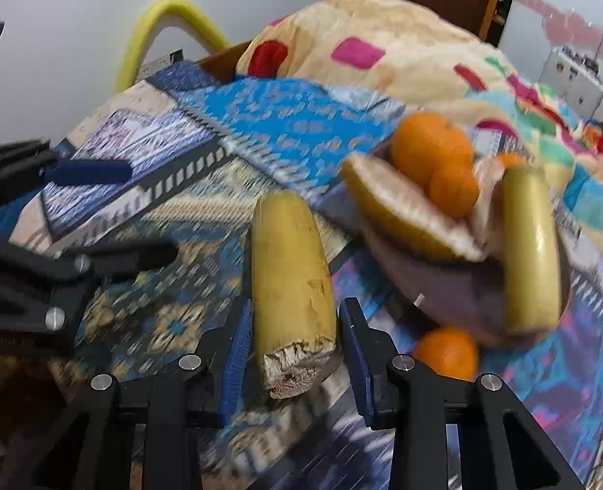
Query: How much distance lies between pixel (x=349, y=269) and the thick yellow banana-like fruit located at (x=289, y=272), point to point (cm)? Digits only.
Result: 6.4
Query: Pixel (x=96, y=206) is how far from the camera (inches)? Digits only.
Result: 7.7
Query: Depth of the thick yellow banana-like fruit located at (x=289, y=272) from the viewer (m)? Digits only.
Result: 0.128
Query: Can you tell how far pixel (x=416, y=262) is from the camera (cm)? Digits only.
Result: 17.8
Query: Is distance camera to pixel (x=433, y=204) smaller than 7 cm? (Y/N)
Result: N
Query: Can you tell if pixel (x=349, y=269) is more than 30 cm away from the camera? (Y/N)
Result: N
